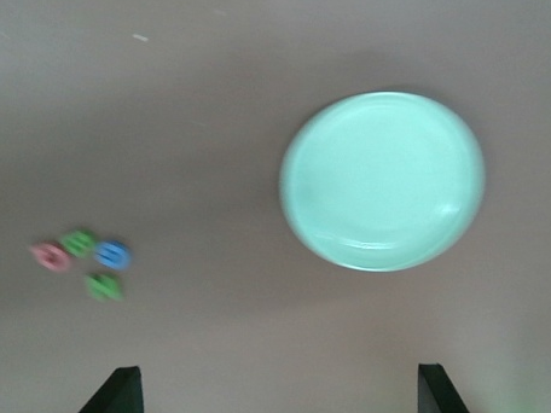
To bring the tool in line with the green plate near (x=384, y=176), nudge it right.
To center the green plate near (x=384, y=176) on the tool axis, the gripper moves 9.2cm to the right and 4.9cm up.
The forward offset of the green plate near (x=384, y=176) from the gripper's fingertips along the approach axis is 34.1cm.
